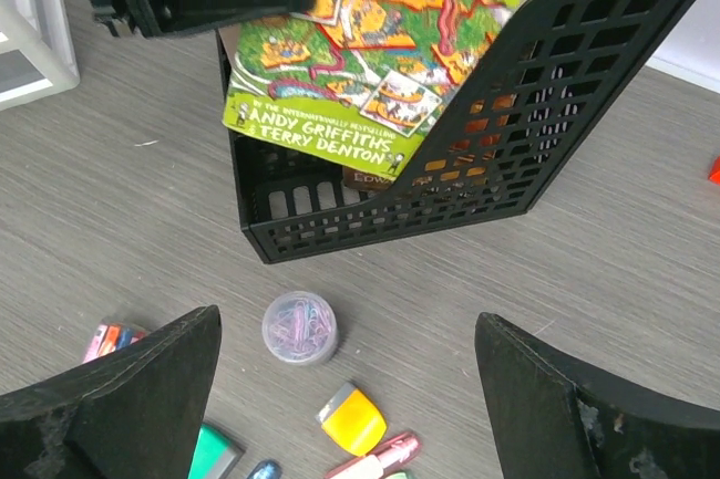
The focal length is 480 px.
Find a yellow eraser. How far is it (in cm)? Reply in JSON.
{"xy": [349, 417], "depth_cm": 39.2}
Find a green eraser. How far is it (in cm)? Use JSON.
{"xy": [215, 458], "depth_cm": 38.7}
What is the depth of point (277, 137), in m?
0.320
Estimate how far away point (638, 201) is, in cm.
46.1
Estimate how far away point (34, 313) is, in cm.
45.2
